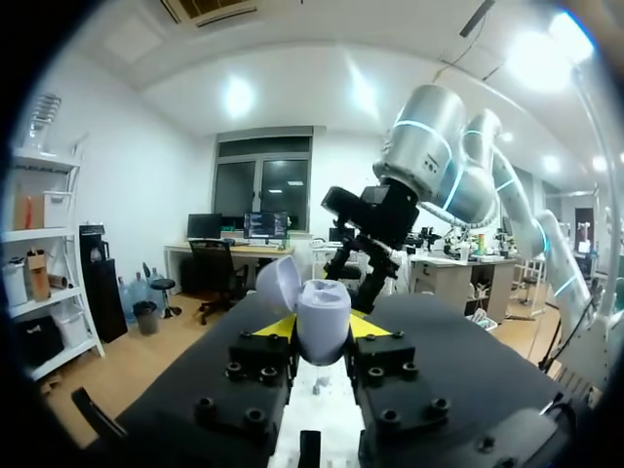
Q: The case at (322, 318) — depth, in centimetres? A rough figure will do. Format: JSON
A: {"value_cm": 9}
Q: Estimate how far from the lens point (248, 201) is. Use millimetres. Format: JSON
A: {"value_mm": 3008}
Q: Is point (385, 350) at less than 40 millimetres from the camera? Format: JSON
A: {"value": false}
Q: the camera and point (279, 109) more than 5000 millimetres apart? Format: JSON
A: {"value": false}
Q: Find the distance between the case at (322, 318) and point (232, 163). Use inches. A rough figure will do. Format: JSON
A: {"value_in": 137}
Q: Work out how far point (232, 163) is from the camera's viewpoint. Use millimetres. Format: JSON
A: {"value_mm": 2978}
